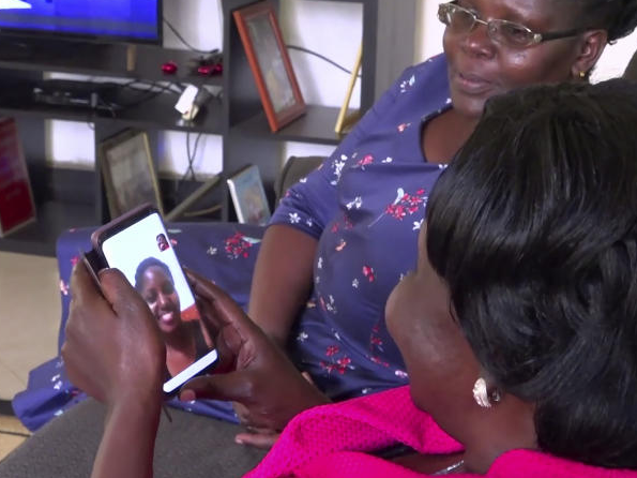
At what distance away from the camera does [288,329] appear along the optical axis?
1.69 m

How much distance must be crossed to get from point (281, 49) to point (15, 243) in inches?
38.0

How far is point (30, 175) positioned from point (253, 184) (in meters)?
0.84

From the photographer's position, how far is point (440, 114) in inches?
62.7

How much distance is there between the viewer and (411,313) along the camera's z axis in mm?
896

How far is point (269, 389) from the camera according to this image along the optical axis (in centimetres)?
143

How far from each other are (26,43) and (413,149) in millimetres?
2208

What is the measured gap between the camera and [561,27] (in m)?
1.45

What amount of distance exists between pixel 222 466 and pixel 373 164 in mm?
438

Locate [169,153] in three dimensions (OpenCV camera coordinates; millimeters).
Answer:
(-457, -261, 3616)

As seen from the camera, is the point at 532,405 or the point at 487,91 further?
the point at 487,91

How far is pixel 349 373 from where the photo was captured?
62.8 inches

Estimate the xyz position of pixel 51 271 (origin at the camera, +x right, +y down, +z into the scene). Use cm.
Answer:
(-75, 9, 332)

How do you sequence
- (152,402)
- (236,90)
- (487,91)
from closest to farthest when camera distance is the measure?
(152,402), (487,91), (236,90)

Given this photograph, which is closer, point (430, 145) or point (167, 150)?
point (430, 145)

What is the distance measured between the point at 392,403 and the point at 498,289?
385 millimetres

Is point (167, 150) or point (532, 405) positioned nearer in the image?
point (532, 405)

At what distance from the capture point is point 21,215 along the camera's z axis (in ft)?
11.7

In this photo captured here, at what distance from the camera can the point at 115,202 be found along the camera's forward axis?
3.35 m

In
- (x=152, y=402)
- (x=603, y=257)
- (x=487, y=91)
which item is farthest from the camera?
(x=487, y=91)

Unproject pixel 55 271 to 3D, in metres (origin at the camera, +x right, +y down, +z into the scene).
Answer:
(-0.74, 0.09, 3.31)

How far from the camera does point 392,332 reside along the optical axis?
0.93m

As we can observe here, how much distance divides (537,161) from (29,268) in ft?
9.15
